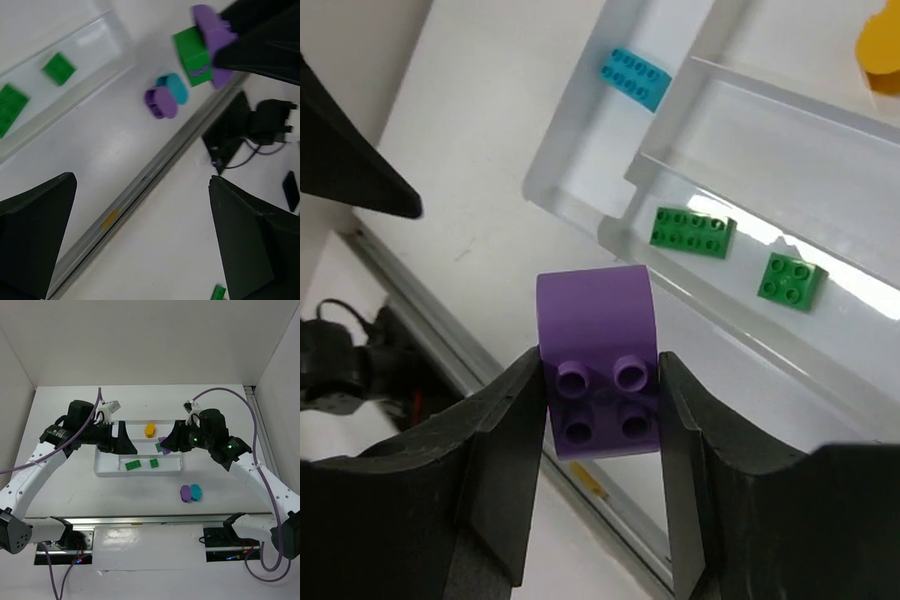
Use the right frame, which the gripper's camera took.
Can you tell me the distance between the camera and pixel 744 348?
355 millimetres

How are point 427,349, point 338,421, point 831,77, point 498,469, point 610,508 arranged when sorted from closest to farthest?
point 498,469
point 831,77
point 610,508
point 427,349
point 338,421

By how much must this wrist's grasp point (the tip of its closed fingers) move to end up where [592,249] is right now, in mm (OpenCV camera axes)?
(-7, -64, 300)

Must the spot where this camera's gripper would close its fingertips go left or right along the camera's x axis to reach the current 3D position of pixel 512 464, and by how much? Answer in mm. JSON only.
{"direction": "left", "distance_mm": 18}

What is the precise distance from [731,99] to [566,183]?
6.83 inches

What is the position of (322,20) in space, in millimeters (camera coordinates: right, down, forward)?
(-338, -341, 605)

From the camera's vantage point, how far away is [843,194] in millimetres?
318

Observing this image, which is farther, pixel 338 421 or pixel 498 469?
pixel 338 421

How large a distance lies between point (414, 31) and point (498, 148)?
0.911 ft

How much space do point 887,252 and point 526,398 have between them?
278 mm

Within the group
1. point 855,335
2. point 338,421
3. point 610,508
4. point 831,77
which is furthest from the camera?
point 338,421

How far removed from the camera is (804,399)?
326mm

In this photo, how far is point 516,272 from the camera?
0.509 metres

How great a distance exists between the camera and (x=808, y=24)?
342mm

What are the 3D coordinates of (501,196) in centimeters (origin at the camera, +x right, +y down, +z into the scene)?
(-10.6, -11.1, 53.3)

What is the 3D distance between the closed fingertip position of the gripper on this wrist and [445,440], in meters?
0.074

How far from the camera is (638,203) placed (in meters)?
0.416

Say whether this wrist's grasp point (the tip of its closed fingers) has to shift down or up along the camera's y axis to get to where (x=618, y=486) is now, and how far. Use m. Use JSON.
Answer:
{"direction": "down", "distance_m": 0.139}

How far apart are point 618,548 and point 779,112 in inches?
14.35

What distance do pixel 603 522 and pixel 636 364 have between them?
33.9 cm

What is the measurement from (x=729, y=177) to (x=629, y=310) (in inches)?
10.69

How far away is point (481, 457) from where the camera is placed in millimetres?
77

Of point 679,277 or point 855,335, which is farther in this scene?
point 679,277

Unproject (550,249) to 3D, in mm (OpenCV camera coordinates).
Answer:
(-48, -50, 483)

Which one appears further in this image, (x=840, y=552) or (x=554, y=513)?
(x=554, y=513)

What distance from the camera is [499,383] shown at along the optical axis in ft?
0.362

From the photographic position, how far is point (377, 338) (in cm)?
63.2
